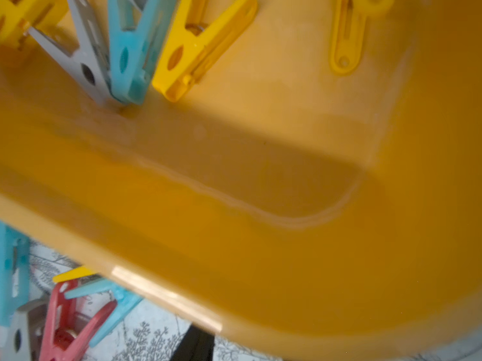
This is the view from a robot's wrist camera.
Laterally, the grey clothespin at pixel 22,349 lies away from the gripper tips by 0.119 meters to the left.
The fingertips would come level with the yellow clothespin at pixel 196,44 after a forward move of 0.051 meters.
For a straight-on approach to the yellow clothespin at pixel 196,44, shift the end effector 0.024 meters to the left and 0.100 meters up.
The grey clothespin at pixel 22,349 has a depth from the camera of 0.114 meters.
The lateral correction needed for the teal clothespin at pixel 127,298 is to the left.
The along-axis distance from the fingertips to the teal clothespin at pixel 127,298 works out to 0.014 meters.
